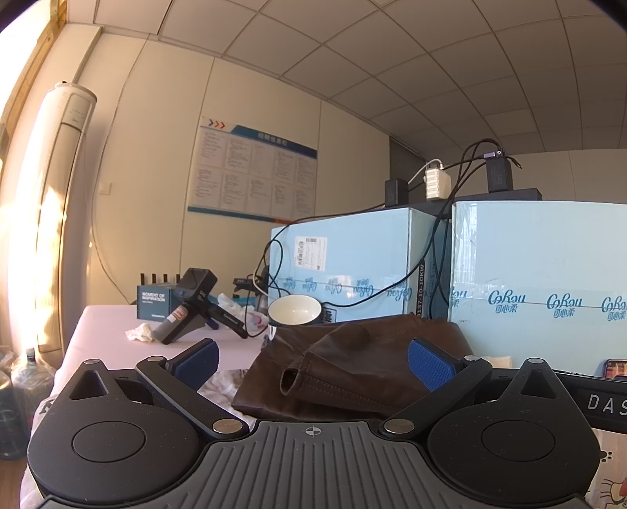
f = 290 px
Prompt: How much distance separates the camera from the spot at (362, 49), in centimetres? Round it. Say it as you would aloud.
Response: One hundred eighty-four centimetres

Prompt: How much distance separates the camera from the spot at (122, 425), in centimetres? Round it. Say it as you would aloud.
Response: Five centimetres

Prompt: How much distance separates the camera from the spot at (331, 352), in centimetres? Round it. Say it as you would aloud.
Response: Twenty-eight centimetres

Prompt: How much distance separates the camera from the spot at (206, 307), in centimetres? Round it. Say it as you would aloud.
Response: Fifty-eight centimetres

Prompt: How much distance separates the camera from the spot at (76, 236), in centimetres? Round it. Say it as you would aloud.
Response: One hundred forty-one centimetres

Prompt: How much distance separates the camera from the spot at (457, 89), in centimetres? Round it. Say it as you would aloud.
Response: Two hundred nineteen centimetres

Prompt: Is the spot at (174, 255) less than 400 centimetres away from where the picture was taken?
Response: Yep

